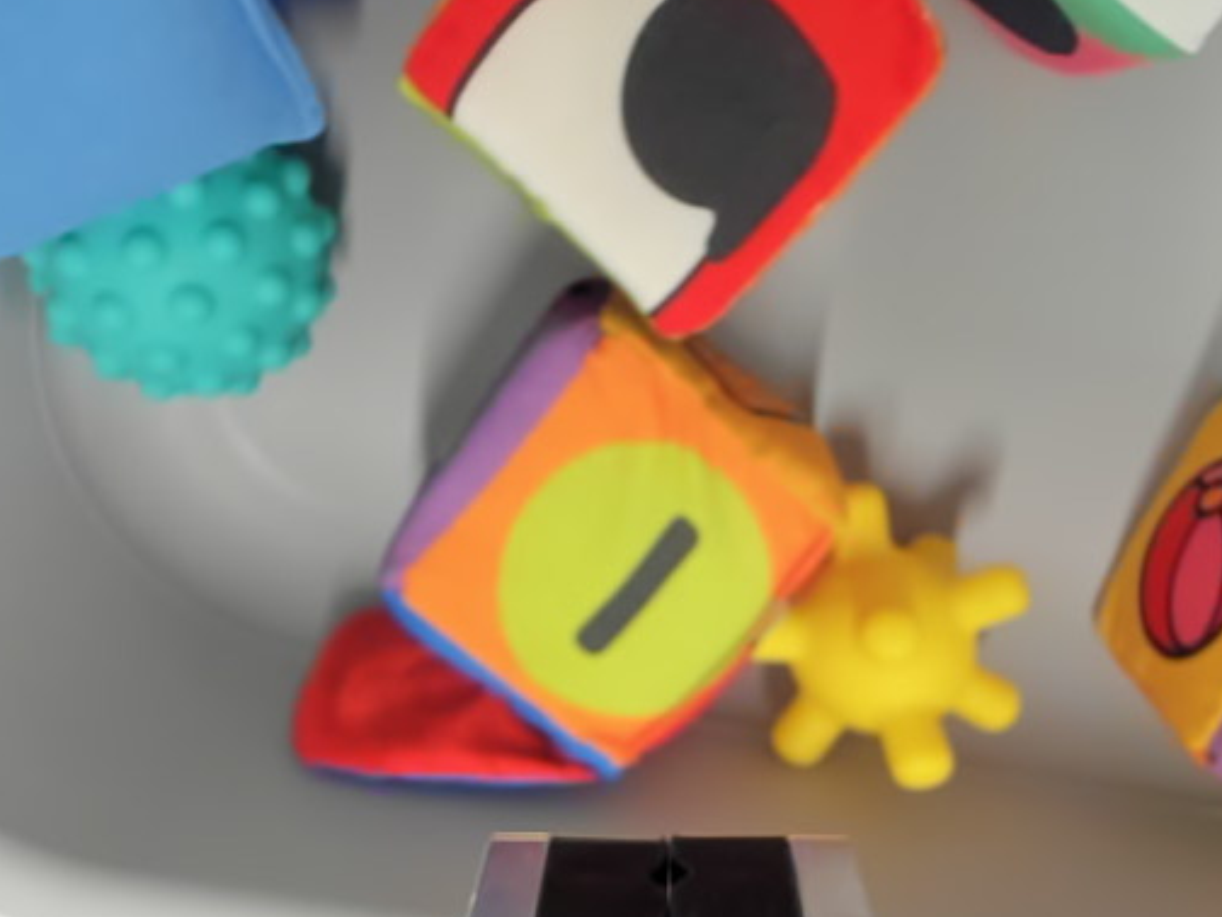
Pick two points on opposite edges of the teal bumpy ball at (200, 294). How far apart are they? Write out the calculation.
True span ≈ 6.1 cm
Endpoints: (79, 346), (333, 238)
Span in pixels = √((333 - 79)² + (346 - 238)²) = 276 px
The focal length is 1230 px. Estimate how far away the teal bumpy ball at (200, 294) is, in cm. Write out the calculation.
Distance from the camera = focal length × true span / span in pixels = 1230 × 6.1 / 276 = 27.2 cm
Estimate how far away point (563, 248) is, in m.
0.32
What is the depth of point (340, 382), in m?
0.33
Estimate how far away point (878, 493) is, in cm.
31.3
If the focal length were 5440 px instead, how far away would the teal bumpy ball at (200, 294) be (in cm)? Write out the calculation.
Distance from the camera = focal length × true span / span in pixels = 5440 × 6.1 / 276 = 120.2 cm
